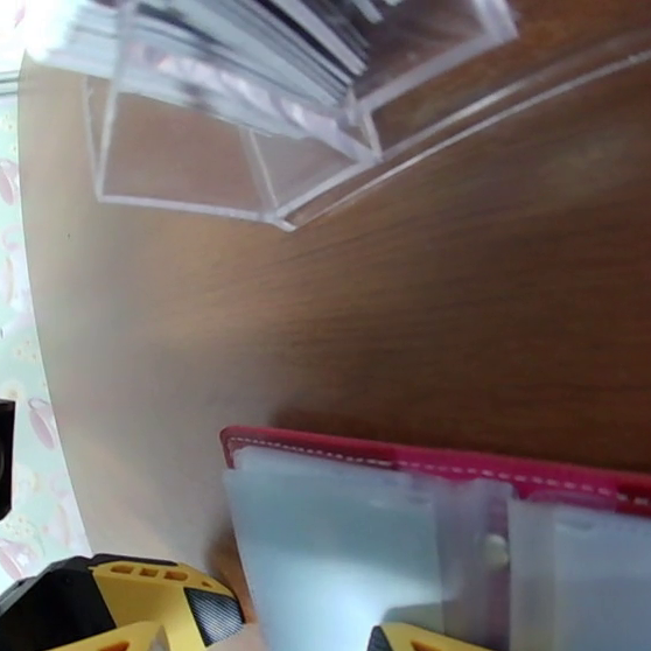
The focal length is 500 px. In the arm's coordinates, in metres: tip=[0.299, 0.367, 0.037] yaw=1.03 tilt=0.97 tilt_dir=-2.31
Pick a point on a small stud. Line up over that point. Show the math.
Small stud: at (494, 546)
Spot straight below the gripper: (360, 598)
Gap right in the image: about 0.026 m
Gap up in the image: about 0.026 m
Image right, in the arm's axes = (cos(yaw), sin(yaw)) = (cos(1.03), sin(1.03)) = (0.515, 0.857)
Image up, in the arm's axes = (-sin(yaw), cos(yaw)) = (-0.857, 0.515)
Move = gap right * image right + gap up * image up = 0.026 * (0.515, 0.857) + 0.026 * (-0.857, 0.515) = (-0.009, 0.036) m
Target = tip + move = (0.299, 0.367) + (-0.009, 0.036) = (0.290, 0.403) m
Length of the move = sqrt((-0.009)^2 + 0.036^2) = 0.037 m
Already lined up (within 0.02 m)? 0.037 >= 0.02, so no
